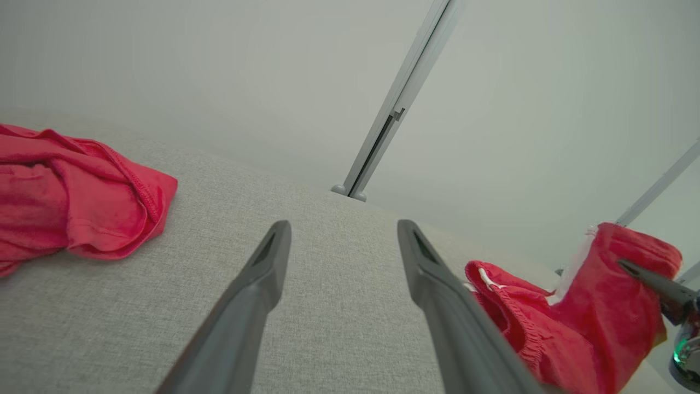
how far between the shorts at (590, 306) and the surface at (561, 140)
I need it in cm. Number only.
68.6
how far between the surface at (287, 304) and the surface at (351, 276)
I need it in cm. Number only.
7.8
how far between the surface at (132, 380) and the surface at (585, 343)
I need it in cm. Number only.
38.7
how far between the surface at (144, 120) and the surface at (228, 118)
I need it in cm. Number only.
19.8
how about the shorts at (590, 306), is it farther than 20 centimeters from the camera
Yes.
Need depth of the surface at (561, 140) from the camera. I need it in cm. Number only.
78.4
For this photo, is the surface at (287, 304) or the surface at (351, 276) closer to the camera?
surface at (287, 304)
